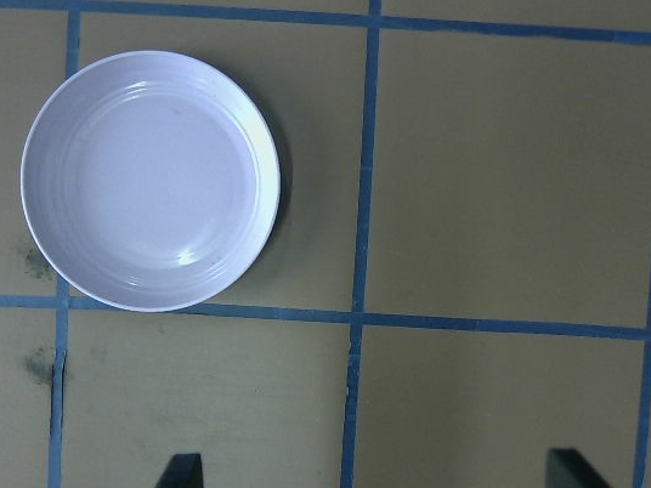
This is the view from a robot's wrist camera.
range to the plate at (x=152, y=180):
45 cm.
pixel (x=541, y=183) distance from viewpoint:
45 cm.
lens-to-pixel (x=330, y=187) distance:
45 cm.
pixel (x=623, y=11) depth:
45 cm.
